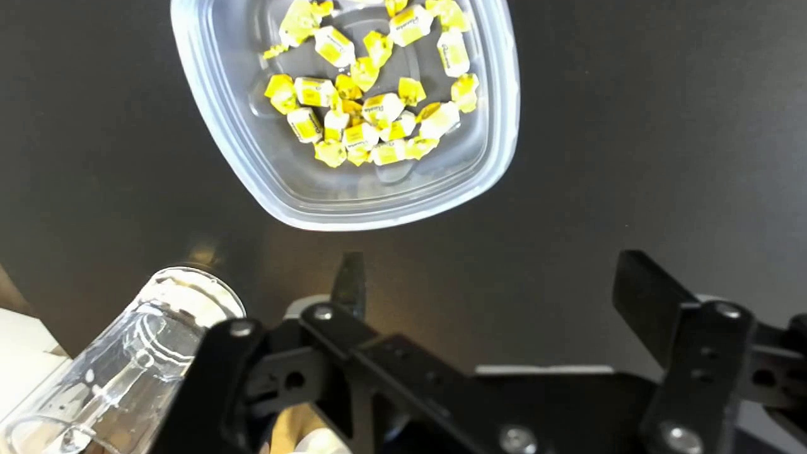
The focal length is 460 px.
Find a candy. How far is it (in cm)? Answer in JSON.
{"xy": [304, 122], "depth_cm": 30.2}
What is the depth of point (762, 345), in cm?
11.2
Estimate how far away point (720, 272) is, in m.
0.328
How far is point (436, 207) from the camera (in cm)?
27.4
